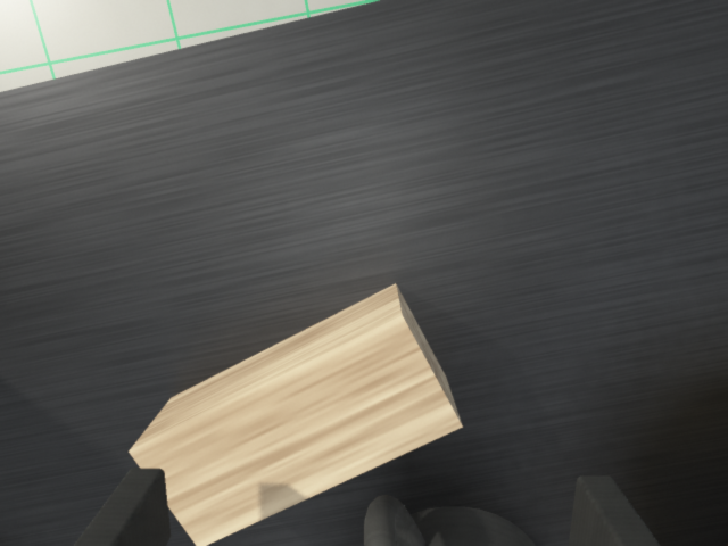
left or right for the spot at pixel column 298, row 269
I'd say left.
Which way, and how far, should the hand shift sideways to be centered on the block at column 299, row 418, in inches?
Just about 0.9 inches left.
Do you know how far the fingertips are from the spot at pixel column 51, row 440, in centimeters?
It measures 14.1 centimeters.
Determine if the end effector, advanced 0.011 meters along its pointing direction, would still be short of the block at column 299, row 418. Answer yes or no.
yes
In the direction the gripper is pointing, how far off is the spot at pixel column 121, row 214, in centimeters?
Around 6.1 centimeters to go.
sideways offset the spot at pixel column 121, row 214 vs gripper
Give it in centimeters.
Maybe 8.8 centimeters left.
